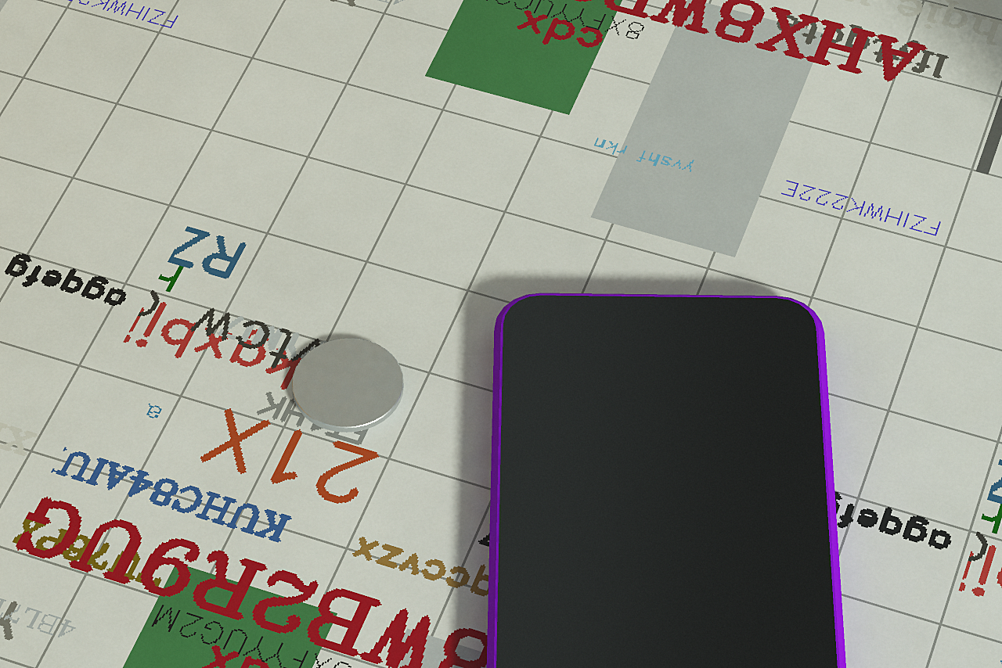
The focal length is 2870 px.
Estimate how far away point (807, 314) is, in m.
0.634
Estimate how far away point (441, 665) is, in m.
0.590
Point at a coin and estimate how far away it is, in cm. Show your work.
Position in the image: (347, 385)
Edge pixels: (292, 385), (403, 385)
Size in the image = 403 - 292 = 111 px
Real size ≈ 2.4 cm
Distance = focal length × real size / size in the image = 2870 × 2.4 / 111 = 62.1 cm
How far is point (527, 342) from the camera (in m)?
0.630
